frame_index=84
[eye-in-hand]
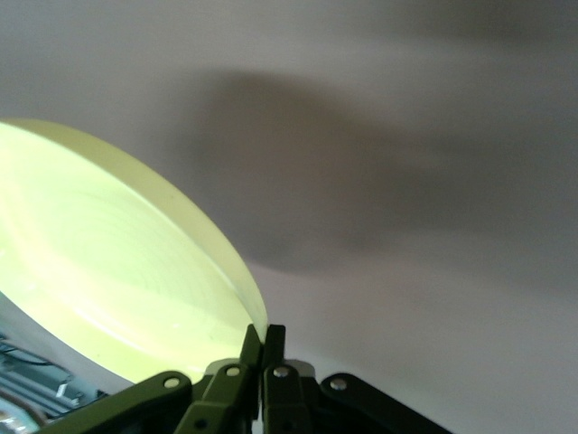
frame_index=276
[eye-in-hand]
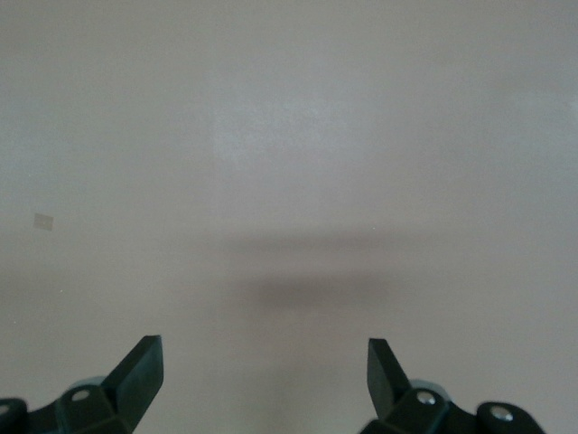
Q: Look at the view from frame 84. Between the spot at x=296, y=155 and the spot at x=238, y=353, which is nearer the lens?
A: spot at x=238, y=353
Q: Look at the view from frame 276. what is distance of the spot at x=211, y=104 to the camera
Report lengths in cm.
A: 53.1
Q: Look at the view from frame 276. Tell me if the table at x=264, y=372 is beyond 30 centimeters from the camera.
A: Yes
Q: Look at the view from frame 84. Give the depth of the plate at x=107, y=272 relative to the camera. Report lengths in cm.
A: 18.6
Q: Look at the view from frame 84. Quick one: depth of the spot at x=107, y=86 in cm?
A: 29.9
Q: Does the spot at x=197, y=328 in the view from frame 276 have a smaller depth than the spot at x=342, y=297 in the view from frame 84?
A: No
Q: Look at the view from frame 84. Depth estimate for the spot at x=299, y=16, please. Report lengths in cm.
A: 21.1
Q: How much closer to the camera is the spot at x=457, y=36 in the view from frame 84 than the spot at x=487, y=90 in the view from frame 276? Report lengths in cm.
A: 33.7
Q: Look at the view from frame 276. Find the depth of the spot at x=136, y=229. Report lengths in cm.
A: 55.5
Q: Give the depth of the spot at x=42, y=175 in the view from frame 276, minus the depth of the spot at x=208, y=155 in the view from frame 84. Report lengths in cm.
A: 24.6
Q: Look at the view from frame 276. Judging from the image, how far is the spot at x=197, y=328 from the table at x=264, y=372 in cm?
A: 13.4
